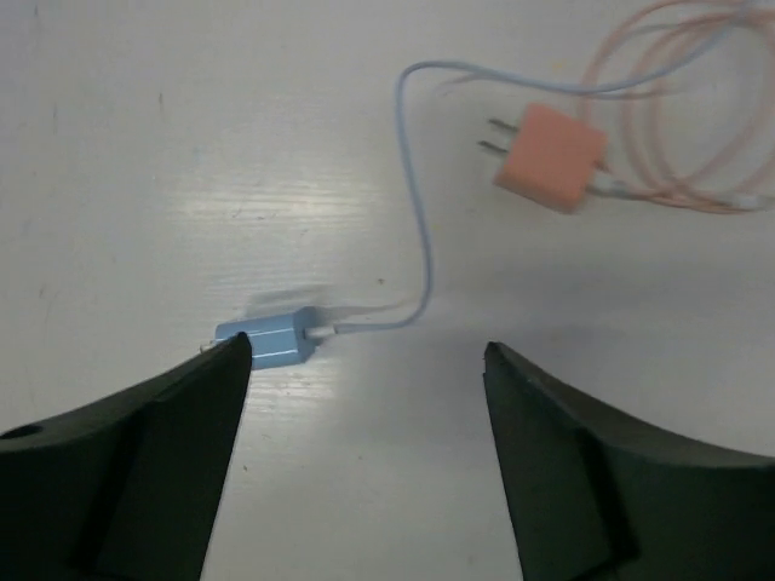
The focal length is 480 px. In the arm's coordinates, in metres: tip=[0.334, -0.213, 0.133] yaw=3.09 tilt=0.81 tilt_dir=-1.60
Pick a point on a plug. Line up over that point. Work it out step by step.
Plug: at (555, 154)
Going straight down, the gripper lands at: (382, 307)
Gap right in the image ≈ 0.088 m
Gap up in the image ≈ 0.082 m
Image right, in the arm's axes = (cos(yaw), sin(yaw)) = (cos(3.09), sin(3.09)) = (-0.999, 0.052)
Image up, in the arm's axes = (-sin(yaw), cos(yaw)) = (-0.052, -0.999)
Move = gap right × image right + gap up × image up = 0.088 × (-0.999, 0.052) + 0.082 × (-0.052, -0.999) = (-0.092, -0.077) m
Goal = tip + move = (0.334, -0.213) + (-0.092, -0.077) = (0.242, -0.290) m
Distance to move = √((-0.092)² + (-0.077)²) = 0.120 m
Lined up before moving (within 0.02 m)? 0.120 ≥ 0.02, so no
